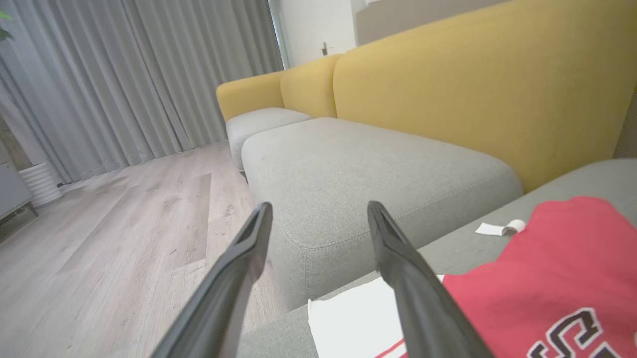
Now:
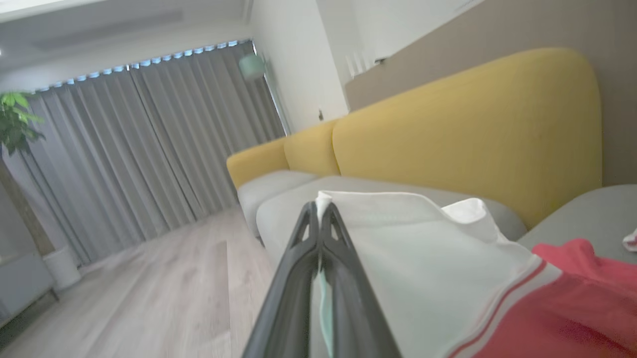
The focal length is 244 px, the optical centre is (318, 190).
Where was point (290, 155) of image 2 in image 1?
[286, 91]
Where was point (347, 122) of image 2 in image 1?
[352, 59]
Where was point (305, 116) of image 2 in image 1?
[307, 47]
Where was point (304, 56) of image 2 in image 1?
out of view
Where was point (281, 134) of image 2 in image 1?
[280, 68]
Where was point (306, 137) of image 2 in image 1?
[305, 71]
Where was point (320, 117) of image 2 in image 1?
[324, 50]
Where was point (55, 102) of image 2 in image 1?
[27, 2]
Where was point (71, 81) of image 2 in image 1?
out of view
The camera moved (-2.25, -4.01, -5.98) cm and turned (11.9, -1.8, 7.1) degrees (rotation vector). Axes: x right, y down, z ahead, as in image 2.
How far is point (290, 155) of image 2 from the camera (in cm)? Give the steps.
In image 1: (286, 91)
Lens distortion: small
Without the rotation = (286, 91) rotated by (-11.9, 1.8, -7.1) degrees = (287, 150)
Disparity in y = 150 − 155 = -5 px, too small to triangulate
Depth ≈ 243.1 cm
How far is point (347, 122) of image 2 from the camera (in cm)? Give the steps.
In image 1: (352, 59)
Lens distortion: small
Without the rotation = (352, 59) rotated by (-11.9, 1.8, -7.1) degrees = (344, 115)
Disparity in y = 115 − 122 = -7 px, too small to triangulate
Depth ≈ 134.2 cm
